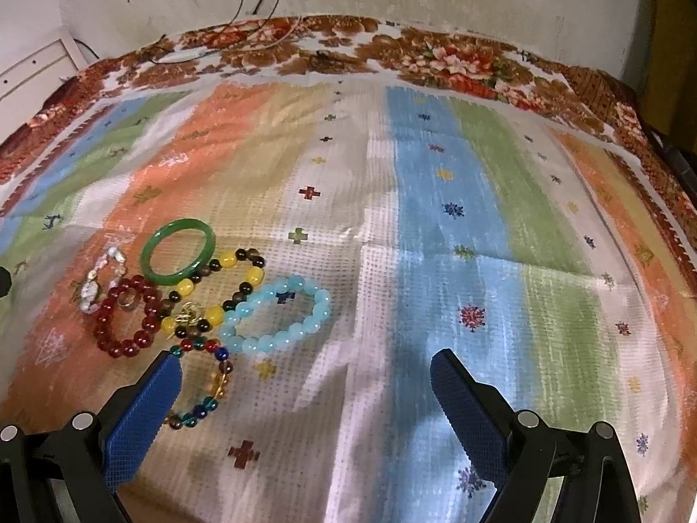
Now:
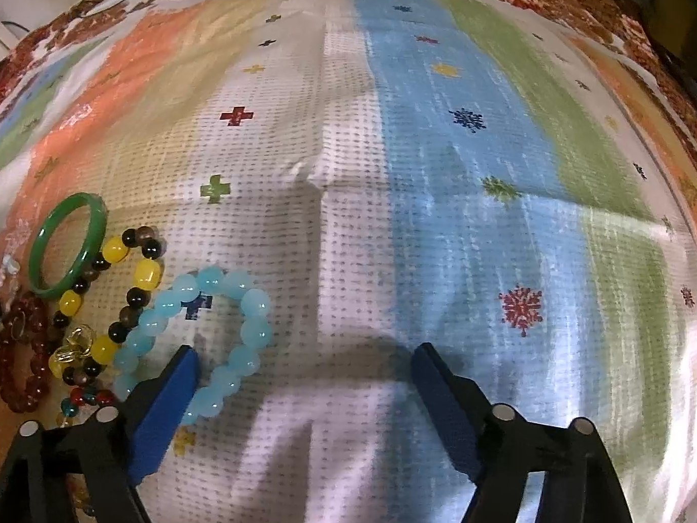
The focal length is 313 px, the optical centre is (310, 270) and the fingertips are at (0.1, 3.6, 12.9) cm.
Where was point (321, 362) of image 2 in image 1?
[355, 331]
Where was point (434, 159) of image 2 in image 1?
[426, 233]
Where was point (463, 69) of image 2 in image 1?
[456, 174]
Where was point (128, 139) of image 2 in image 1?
[230, 191]
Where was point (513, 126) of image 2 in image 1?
[482, 214]
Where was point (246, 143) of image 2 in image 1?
[316, 211]
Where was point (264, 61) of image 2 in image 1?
[325, 155]
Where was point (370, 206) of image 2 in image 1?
[387, 256]
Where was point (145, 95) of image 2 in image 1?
[235, 159]
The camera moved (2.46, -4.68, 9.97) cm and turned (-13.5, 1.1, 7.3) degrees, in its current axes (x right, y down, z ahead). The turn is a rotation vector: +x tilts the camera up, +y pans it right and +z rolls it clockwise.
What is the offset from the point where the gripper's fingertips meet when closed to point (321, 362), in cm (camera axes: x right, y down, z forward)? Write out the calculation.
Same point in image 1: (355, 331)
Lens distortion: small
Without the rotation = (355, 331) rotated by (13.5, -1.1, -7.3) degrees = (351, 251)
Disparity in y = 251 - 362 = -111 px
Pixels from centre = 251 - 270 = -19 px
Depth = (focal length * move down - pixels from centre * move ahead) / disparity = (313 * (-4.68) - (-19) * 9.97) / (-111) = (-1464.84 - (-189.43)) / (-111) = -1275.41 / (-111) = 11.5 cm
Right of the camera = (x - centre x) * depth / focal length = (321 - 310) * 11.5 / 313 = 0.4 cm
Down from the camera = (y - centre y) * depth / focal length = (362 - 270) * 11.5 / 313 = 3.4 cm
Offset = (right, down, depth) - fingertips = (0.4, 3.4, 11.5) - (0.1, 3.6, 12.9) = (0.3, -0.2, -1.4) cm
Would the fingertips close on that exact spot? yes
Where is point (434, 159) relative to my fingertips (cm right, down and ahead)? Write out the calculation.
Same point in image 1: (426, 233)
Lens distortion: too large to triangulate
Depth by eye ≈ 14.4 cm
Right of the camera ≈ 6.3 cm
Down from the camera ≈ -5.7 cm
Offset = (right, down, depth) - fingertips = (6.3, -5.7, 14.4) - (0.1, 3.6, 12.9) = (6.2, -9.3, 1.5) cm
Would the fingertips close on that exact spot? no
